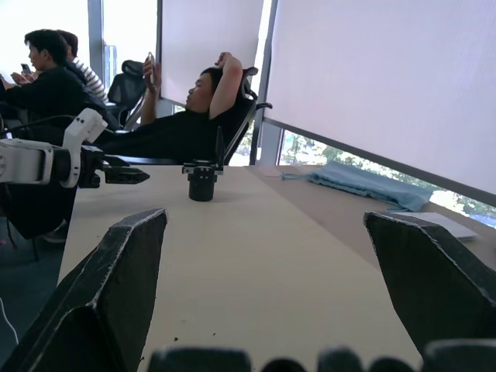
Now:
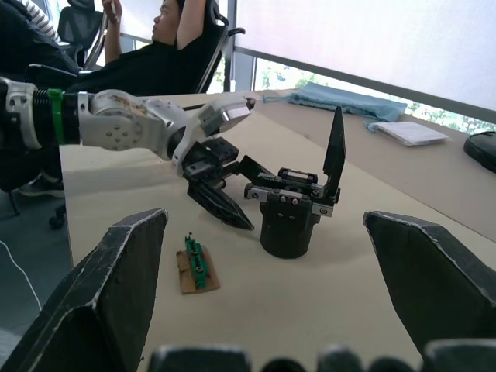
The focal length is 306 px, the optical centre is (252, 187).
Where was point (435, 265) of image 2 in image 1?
on the gripper
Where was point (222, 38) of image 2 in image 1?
[251, 111]
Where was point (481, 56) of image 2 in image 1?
out of view
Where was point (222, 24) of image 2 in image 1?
[252, 98]
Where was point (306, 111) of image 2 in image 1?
[325, 192]
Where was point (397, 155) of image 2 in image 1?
hidden
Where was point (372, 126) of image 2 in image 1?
hidden
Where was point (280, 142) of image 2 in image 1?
[291, 228]
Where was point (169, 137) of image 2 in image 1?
moved
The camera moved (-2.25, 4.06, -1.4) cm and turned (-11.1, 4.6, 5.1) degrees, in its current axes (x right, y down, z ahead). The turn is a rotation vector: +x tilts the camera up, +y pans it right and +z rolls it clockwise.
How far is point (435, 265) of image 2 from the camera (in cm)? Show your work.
In image 1: it moves with the camera, so can't triangulate
Depth by eye ≈ 7.1 cm
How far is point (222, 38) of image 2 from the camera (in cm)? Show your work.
In image 1: (251, 111)
Lens distortion: small
Corrected for the turn = (251, 111) rotated by (11.1, -4.6, -5.1) degrees = (215, 45)
Parallax in x = 215 - 222 = -7 px, too small to triangulate
Depth by eye ≈ 119.2 cm
